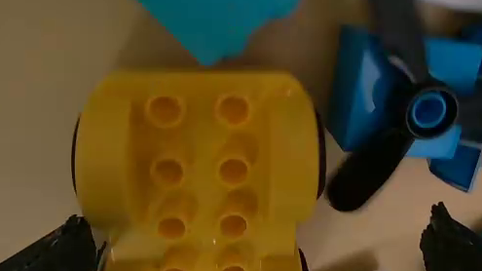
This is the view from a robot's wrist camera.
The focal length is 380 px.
Prompt: Side offset from my fingertips to the yellow wheeled block @ [225, 195] in meters?
Response: left 0.007m

Prompt: What up/down adjustment of the end effector, in its own frame, centers it on the yellow wheeled block @ [225, 195] in meters?
Response: up 0.014m

